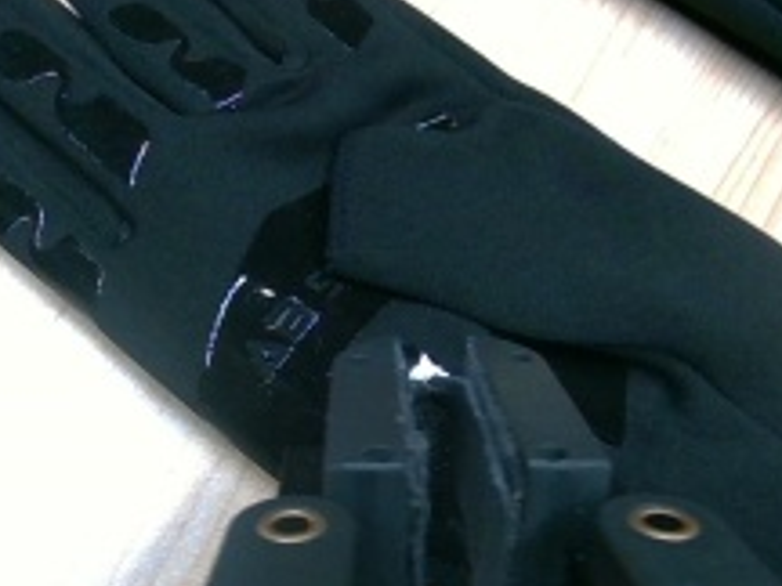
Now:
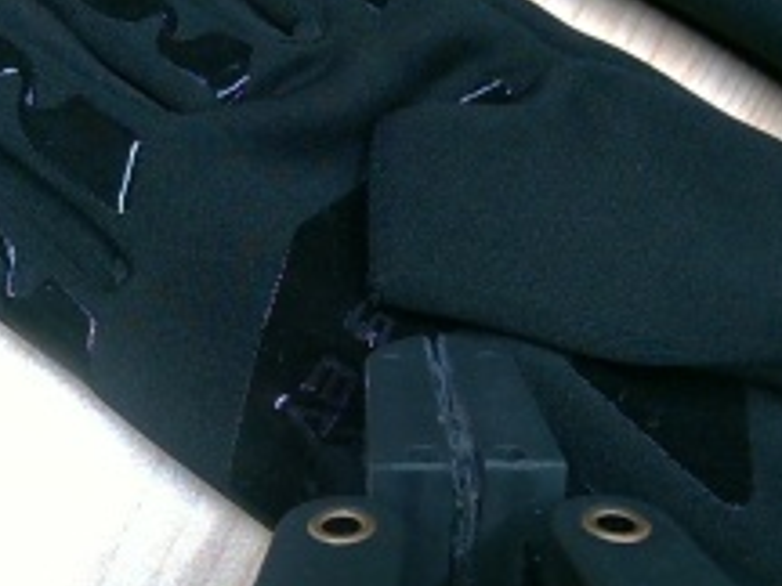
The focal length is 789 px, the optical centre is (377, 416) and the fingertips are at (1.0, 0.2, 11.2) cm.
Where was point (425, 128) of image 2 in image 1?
[382, 145]
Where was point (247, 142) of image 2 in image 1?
[237, 142]
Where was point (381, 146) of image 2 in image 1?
[345, 155]
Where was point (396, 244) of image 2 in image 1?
[350, 229]
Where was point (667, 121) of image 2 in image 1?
[577, 154]
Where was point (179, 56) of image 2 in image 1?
[187, 73]
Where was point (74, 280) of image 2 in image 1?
[87, 237]
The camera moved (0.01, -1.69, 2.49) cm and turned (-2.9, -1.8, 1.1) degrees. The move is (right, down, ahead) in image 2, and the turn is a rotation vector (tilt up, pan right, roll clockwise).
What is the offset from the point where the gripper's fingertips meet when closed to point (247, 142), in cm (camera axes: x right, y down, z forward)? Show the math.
In image 1: (237, 142)
Lens distortion: small
With the camera's turn undone = (237, 142) rotated by (2.9, 1.8, -1.1) degrees = (254, 101)
Parallax in y = 101 - 142 = -41 px
Pixels from centre = 101 - 416 = -315 px
Depth = (focal length * move down - pixels from centre * move ahead) / parallax = (789 * (-1.69) - (-315) * 2.49) / (-41) = (-1333.41 - (-784.35)) / (-41) = -549.06 / (-41) = 13.4 cm
Right of the camera = (x - centre x) * depth / focal length = (247 - 377) * 13.4 / 789 = -2.2 cm
Down from the camera = (y - centre y) * depth / focal length = (142 - 416) * 13.4 / 789 = -4.7 cm
Offset = (right, down, depth) - fingertips = (-2.2, -4.7, 13.4) - (1.0, 0.2, 11.2) = (-3.2, -4.9, 2.2) cm
Would the fingertips close on that exact spot? no
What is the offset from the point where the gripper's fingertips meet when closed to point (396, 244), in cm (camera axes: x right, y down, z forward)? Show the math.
In image 1: (350, 229)
Lens distortion: small
With the camera's turn undone = (350, 229) rotated by (2.9, 1.8, -1.1) degrees = (371, 187)
Parallax in y = 187 - 244 = -57 px
Pixels from centre = 187 - 416 = -229 px
Depth = (focal length * move down - pixels from centre * move ahead) / parallax = (789 * (-1.69) - (-229) * 2.49) / (-57) = (-1333.41 - (-570.21)) / (-57) = -763.2 / (-57) = 13.4 cm
Right of the camera = (x - centre x) * depth / focal length = (396 - 377) * 13.4 / 789 = 0.3 cm
Down from the camera = (y - centre y) * depth / focal length = (244 - 416) * 13.4 / 789 = -2.9 cm
Offset = (right, down, depth) - fingertips = (0.3, -2.9, 13.4) - (1.0, 0.2, 11.2) = (-0.7, -3.1, 2.2) cm
Would the fingertips close on that exact spot? no
